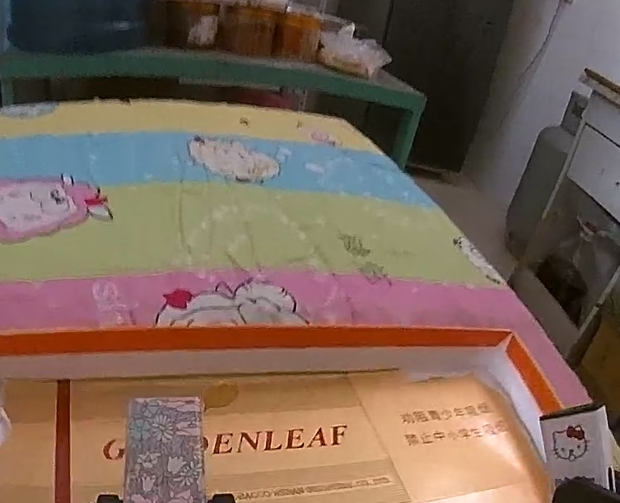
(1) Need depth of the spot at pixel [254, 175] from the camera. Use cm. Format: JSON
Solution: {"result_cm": 46.6}
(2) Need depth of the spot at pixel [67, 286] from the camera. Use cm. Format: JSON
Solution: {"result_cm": 27.3}
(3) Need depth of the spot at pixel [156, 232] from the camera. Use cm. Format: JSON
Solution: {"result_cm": 34.4}
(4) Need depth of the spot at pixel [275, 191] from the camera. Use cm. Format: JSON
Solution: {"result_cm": 44.7}
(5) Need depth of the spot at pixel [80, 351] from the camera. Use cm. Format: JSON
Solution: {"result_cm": 20.6}
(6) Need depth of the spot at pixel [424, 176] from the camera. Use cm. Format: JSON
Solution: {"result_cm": 224.3}
